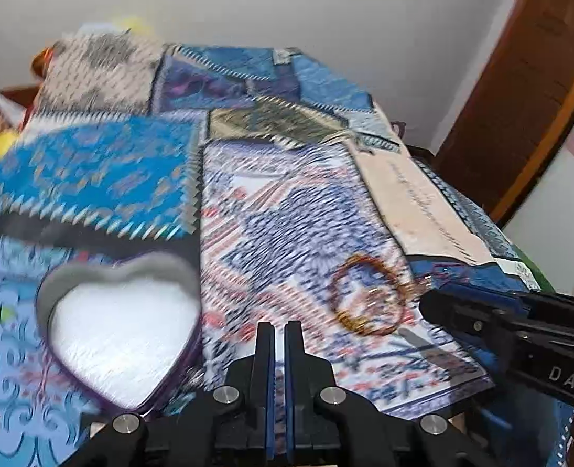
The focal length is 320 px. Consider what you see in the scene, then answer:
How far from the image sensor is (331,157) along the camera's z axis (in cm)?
33.3

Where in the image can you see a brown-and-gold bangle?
(366, 294)

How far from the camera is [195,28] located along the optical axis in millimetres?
1175

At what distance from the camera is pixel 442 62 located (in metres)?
1.67

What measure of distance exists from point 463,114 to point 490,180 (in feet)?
1.85

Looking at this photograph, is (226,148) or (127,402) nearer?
(127,402)

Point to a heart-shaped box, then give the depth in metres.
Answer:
(122,326), 0.155 metres

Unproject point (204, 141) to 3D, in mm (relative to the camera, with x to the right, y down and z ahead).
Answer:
(-97, -109, 362)

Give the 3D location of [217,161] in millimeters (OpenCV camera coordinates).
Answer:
(-71, -74, 320)

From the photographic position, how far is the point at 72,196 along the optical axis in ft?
0.74

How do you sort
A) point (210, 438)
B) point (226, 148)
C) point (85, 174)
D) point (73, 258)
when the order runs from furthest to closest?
point (226, 148)
point (85, 174)
point (73, 258)
point (210, 438)

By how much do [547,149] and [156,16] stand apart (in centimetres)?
166.6

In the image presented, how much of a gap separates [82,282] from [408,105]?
2.12 metres

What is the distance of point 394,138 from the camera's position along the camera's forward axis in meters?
0.71

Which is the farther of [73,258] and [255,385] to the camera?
[73,258]

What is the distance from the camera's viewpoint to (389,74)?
1.66 meters

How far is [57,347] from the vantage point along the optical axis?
0.418 feet

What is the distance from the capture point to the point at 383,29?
56.03 inches

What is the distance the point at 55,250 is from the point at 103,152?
129 mm
